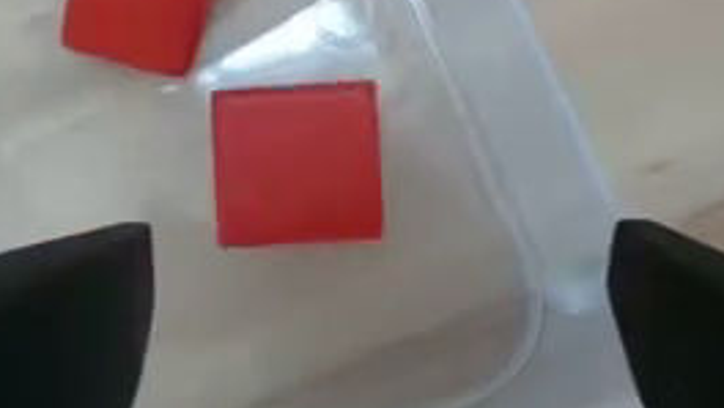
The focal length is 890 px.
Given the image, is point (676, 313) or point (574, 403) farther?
point (574, 403)

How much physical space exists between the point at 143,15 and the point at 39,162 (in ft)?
0.143

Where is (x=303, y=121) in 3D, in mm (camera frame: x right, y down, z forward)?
(-12, -16, 171)

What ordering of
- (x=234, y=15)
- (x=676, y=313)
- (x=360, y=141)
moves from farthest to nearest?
(x=234, y=15) > (x=360, y=141) > (x=676, y=313)

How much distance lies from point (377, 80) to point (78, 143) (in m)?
0.070

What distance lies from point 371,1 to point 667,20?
66 mm

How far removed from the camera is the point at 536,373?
202 millimetres

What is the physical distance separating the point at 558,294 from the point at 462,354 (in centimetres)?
2.5

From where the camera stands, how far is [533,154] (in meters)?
0.201

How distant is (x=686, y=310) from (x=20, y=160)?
0.510ft

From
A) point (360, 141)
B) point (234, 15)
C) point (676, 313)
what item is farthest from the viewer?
point (234, 15)

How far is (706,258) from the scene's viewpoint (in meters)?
0.095

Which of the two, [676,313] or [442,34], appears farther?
[442,34]

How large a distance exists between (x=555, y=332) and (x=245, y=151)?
81 millimetres

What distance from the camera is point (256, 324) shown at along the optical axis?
0.201 meters

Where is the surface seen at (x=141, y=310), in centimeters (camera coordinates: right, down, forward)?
(-2.5, 1.2, 10.0)

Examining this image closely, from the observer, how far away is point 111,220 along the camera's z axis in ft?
0.654

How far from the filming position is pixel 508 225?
201mm

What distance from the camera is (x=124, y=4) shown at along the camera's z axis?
0.605 feet

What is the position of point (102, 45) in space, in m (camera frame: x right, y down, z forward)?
(-0.056, -0.035, 0.187)

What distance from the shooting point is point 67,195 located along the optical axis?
0.653ft

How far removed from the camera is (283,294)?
20.1 cm
